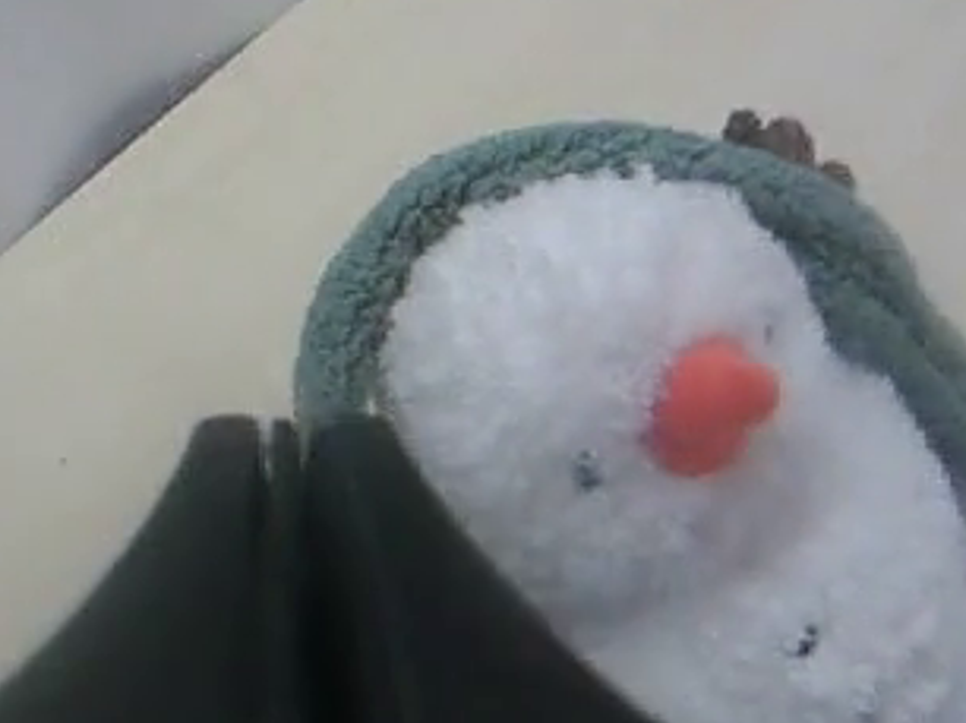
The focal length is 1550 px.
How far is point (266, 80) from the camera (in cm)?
71.4
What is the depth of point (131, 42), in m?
0.696
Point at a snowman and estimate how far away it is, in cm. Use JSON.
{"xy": [683, 446], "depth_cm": 33.2}
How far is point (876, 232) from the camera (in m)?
0.401
